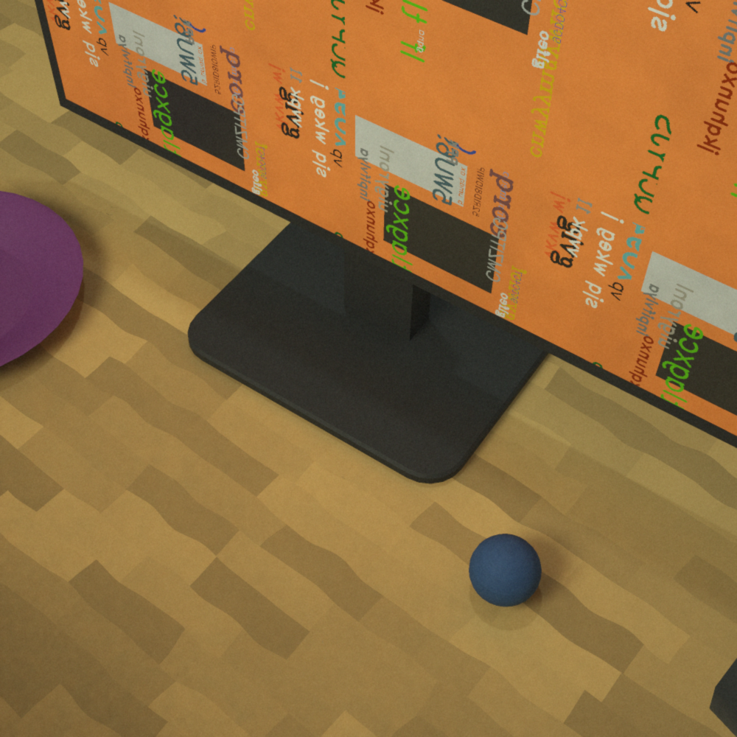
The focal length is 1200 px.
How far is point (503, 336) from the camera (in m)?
0.83
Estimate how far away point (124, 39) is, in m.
0.77
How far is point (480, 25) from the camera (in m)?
0.59
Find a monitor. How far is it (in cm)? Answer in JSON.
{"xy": [444, 192], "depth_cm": 68.8}
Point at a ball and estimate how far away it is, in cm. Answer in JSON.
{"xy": [505, 570], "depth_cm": 68.6}
